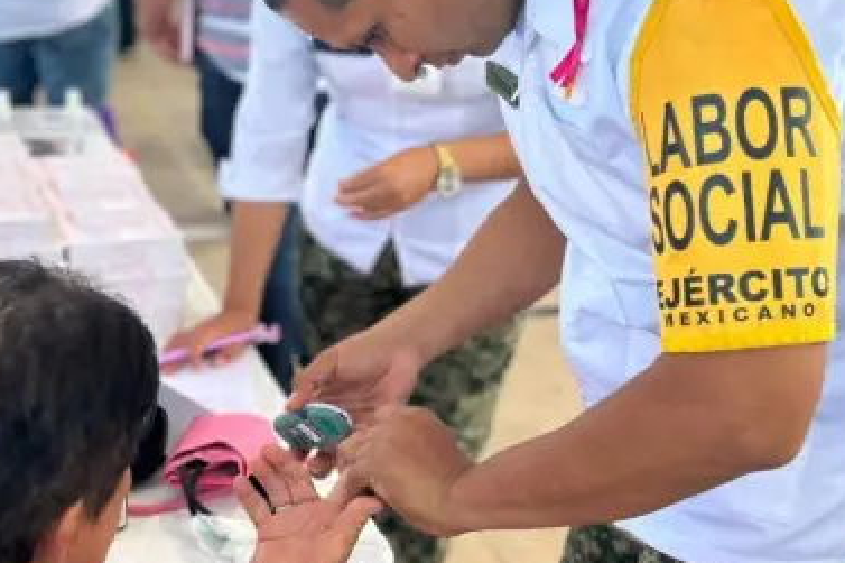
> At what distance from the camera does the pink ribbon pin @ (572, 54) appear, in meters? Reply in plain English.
The range from the camera to the pink ribbon pin @ (572, 54) is 1.74 metres.
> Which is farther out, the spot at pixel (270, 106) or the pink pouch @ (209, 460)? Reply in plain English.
Between the spot at pixel (270, 106) and the pink pouch @ (209, 460), the one lying at greater depth is the spot at pixel (270, 106).
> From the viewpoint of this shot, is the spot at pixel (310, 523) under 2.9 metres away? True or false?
True.
